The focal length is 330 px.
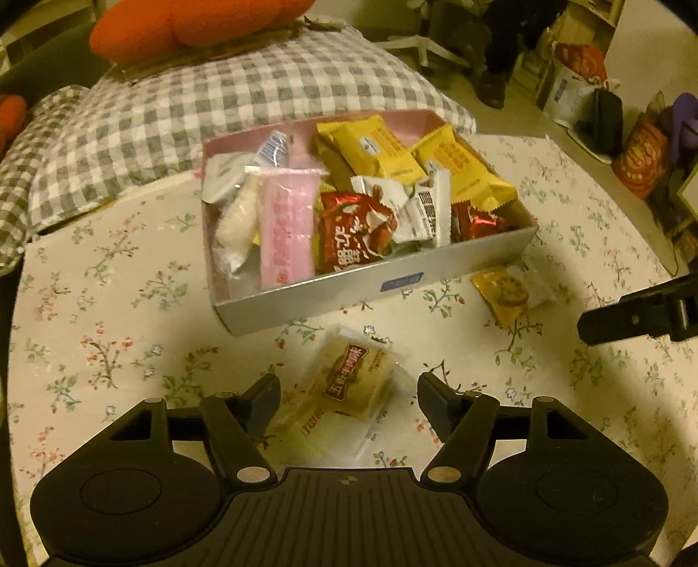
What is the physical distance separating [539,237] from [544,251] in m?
0.019

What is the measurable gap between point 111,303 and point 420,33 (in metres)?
1.902

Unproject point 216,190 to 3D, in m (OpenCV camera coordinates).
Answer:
(-0.102, -0.085, 0.224)

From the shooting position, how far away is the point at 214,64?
1.038 feet

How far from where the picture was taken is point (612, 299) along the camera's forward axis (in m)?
0.260

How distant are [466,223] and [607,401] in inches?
7.70

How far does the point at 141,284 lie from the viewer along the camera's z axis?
23.0 centimetres

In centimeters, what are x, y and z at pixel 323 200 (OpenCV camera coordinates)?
(-1.7, -6.7, 20.8)

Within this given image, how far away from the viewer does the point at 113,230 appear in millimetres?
255

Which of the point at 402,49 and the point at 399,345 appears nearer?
the point at 399,345

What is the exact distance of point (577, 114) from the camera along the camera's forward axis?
3.648 ft

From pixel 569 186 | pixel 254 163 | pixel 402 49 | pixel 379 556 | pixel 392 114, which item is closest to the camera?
pixel 379 556

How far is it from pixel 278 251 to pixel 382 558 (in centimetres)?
18.8

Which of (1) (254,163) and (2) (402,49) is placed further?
(2) (402,49)

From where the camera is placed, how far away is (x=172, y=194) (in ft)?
0.929

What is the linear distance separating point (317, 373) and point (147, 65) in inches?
18.25

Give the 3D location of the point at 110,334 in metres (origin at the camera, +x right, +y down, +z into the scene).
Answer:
(-0.188, 0.026, 0.205)

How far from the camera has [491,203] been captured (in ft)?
0.840

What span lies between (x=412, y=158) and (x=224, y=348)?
0.219m

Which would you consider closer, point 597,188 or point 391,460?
point 391,460

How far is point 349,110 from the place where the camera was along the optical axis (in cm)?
32.7

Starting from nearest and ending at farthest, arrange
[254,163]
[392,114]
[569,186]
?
[254,163], [392,114], [569,186]
